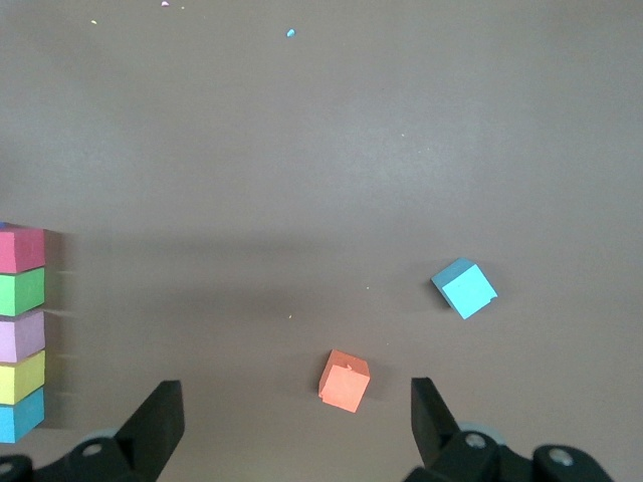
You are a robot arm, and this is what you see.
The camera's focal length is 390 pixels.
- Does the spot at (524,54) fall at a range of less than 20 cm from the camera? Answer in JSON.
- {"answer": false}
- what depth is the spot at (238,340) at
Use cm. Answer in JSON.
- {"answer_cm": 63}
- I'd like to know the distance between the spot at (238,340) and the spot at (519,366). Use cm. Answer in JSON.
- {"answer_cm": 46}
